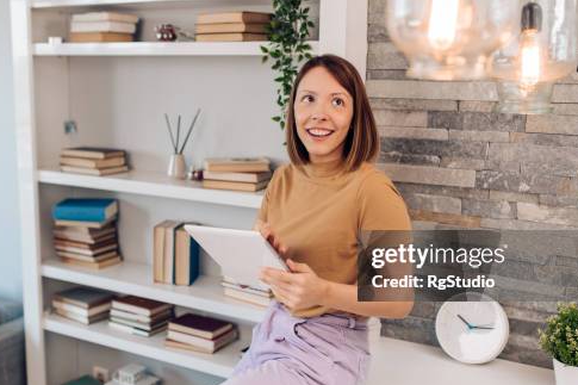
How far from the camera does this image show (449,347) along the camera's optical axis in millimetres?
1925

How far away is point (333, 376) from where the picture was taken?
158 cm

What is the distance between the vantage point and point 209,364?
2.33 metres

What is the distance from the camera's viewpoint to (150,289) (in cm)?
244

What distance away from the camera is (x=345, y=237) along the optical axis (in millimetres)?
1627

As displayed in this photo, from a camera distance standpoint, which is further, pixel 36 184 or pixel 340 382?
pixel 36 184

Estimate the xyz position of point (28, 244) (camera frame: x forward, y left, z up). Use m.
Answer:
(2.71, 1.06, -0.21)

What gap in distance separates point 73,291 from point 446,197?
167cm

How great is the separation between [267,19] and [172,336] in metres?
1.18

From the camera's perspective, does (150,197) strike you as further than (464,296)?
Yes

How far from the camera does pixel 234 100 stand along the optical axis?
243 cm

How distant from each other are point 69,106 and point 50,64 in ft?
0.63

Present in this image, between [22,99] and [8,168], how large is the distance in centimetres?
56

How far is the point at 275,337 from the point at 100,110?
1.49 meters

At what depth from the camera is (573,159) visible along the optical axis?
1.78 m

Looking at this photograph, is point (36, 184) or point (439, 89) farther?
point (36, 184)

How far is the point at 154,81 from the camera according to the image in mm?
2617

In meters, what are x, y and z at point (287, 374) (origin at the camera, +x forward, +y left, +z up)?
(1.58, 0.00, -0.43)

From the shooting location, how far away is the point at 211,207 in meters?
2.54

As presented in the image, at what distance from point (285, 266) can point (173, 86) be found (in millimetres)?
1230

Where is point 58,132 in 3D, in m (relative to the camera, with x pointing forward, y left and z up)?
(2.75, 0.95, 0.25)

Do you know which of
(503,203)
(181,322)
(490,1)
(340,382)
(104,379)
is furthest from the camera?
(104,379)

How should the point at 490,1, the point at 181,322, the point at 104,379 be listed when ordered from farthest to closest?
the point at 104,379 > the point at 181,322 > the point at 490,1
